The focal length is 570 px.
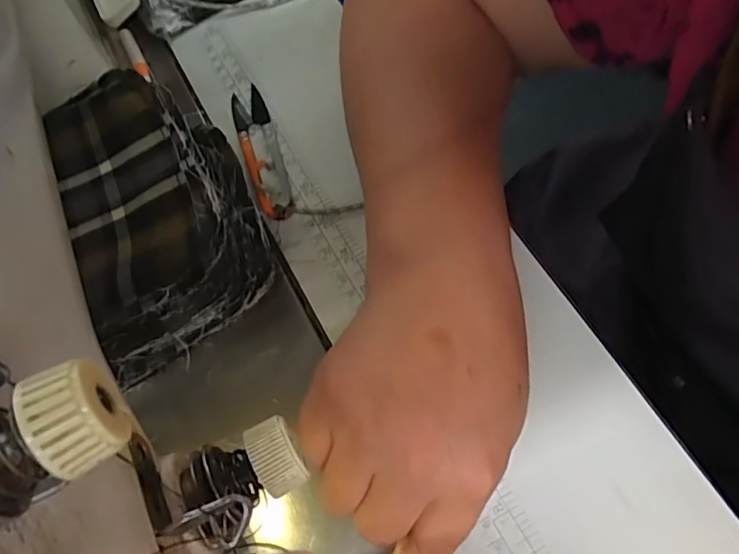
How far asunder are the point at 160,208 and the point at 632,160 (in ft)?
1.252

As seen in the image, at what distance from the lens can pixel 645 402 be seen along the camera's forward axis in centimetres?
28.0

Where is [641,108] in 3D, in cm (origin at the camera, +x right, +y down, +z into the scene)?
(24.1, -14.9, 50.2)

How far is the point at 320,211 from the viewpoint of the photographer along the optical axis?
327 millimetres

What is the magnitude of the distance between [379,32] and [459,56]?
0.044 meters

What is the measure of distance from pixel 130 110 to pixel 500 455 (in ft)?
0.741

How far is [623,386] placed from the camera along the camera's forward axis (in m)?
0.281

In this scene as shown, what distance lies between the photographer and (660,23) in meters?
0.248

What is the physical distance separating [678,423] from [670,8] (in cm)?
27.6

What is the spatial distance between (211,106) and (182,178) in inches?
4.75

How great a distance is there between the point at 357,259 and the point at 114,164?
5.18 inches

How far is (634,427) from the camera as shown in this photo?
27.5cm

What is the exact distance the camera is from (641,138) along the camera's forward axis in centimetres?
48.6

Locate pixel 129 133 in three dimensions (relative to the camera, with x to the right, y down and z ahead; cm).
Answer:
(-11.4, -6.8, 26.9)

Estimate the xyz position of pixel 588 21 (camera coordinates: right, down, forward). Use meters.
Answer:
(0.105, -0.122, 0.270)

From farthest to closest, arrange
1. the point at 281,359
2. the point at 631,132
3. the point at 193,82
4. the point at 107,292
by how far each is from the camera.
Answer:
the point at 631,132
the point at 193,82
the point at 281,359
the point at 107,292

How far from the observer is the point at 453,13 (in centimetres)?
27.4

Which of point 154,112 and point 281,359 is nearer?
point 154,112

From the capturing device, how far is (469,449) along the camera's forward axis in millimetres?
198

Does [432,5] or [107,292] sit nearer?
[107,292]

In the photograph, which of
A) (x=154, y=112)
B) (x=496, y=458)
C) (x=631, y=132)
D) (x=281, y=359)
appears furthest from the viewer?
(x=631, y=132)

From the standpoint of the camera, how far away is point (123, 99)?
27.2cm

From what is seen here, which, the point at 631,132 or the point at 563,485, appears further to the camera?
the point at 631,132
